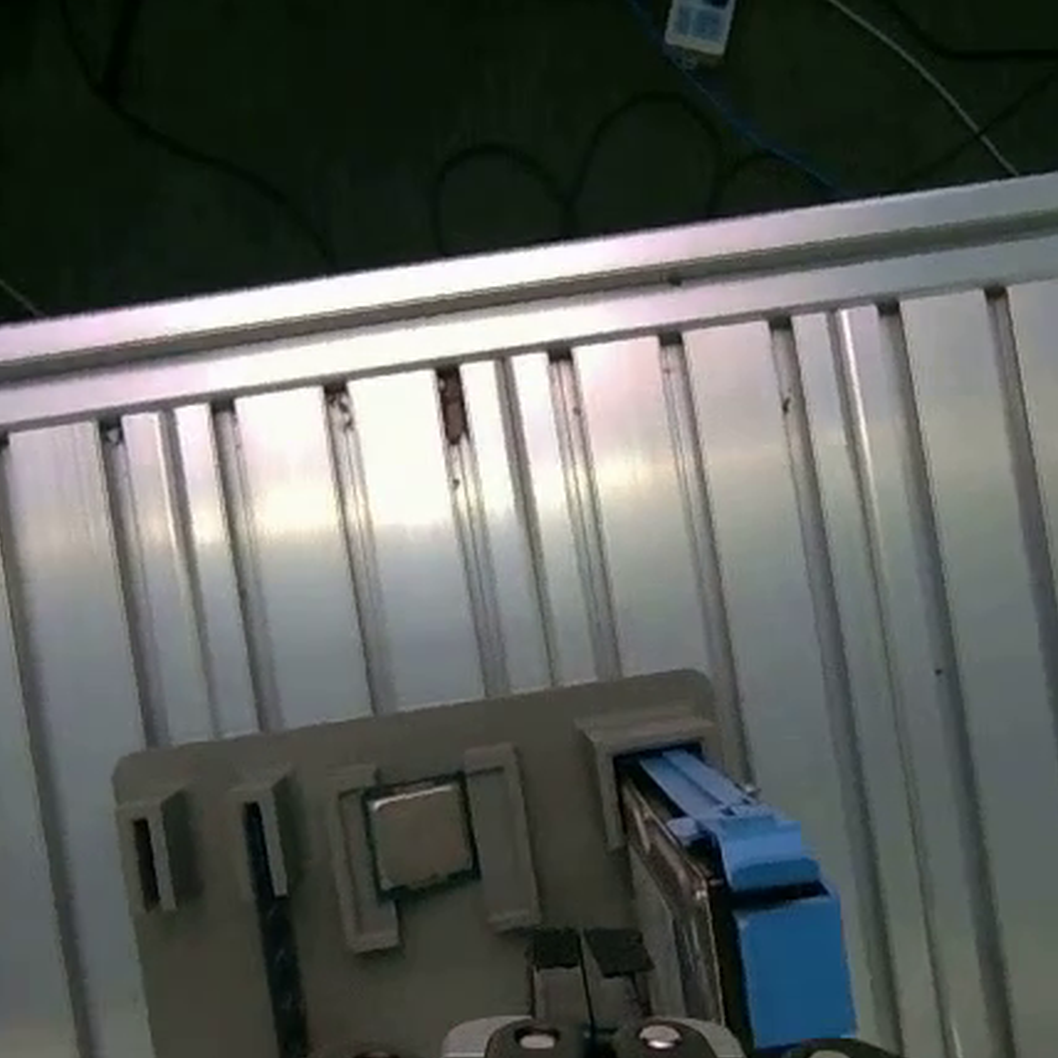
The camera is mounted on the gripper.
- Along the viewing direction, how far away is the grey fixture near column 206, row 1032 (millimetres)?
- 332 millimetres.
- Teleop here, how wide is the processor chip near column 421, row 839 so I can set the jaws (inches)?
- 1.3 inches.
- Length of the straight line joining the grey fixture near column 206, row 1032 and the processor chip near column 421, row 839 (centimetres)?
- 10.1 centimetres.
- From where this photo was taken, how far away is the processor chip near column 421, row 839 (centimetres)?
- 32.5 centimetres.
